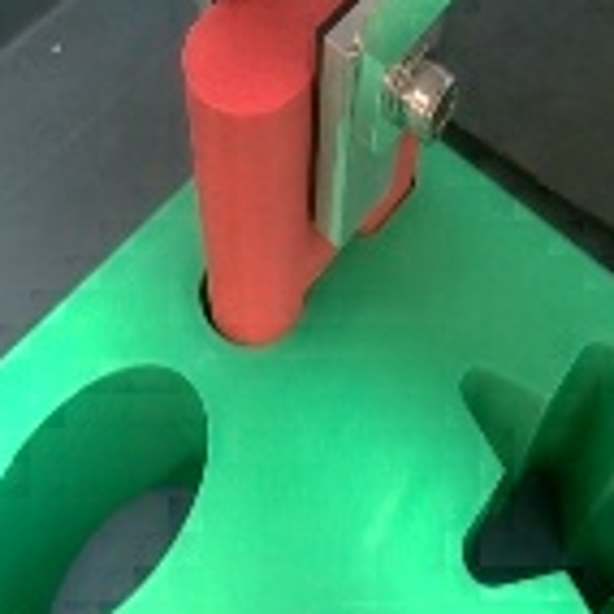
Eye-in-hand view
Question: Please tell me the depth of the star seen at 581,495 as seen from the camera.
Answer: Approx. 7.0in.

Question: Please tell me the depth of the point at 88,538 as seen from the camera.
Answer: Approx. 7.3in.

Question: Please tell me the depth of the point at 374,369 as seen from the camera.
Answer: Approx. 6.2in.

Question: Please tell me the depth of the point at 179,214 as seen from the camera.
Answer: Approx. 7.0in.

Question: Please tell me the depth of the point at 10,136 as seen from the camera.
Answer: Approx. 10.2in.

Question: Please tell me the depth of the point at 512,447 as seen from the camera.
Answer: Approx. 6.6in.

